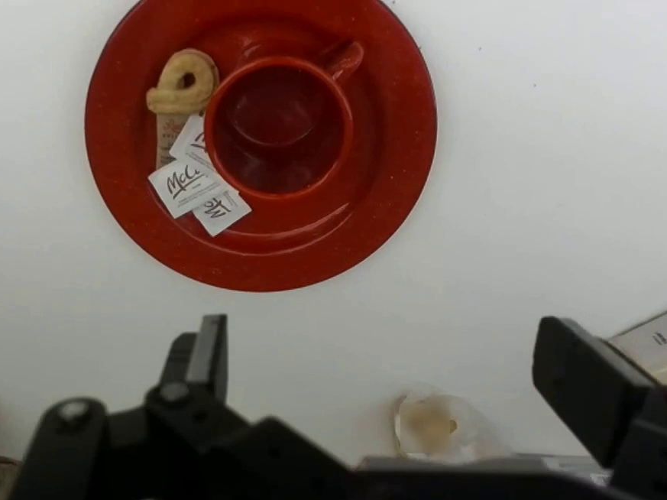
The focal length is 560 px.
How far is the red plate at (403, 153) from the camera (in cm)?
42.1
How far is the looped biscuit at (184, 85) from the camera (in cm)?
39.2
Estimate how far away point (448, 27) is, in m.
0.39
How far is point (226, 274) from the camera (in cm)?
49.5
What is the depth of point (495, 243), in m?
0.49
